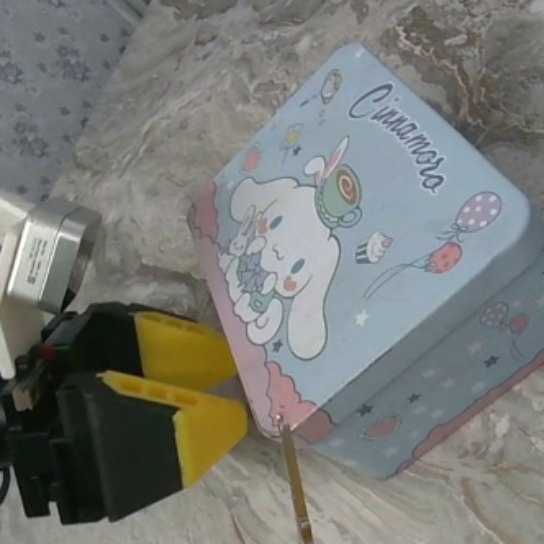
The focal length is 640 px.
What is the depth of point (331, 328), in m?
0.245
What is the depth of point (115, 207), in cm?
60.5
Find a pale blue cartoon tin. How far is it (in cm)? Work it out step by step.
Position in the image: (392, 284)
Edge pixels: (249, 402), (488, 164)
Span in the image = sqrt((488 - 249)^2 + (402 - 164)^2) = 337 px
Actual span: about 12.8 cm
Depth = focal length * actual span / span in the image = 640 * 12.8 / 337 = 24.3 cm
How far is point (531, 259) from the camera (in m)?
0.218
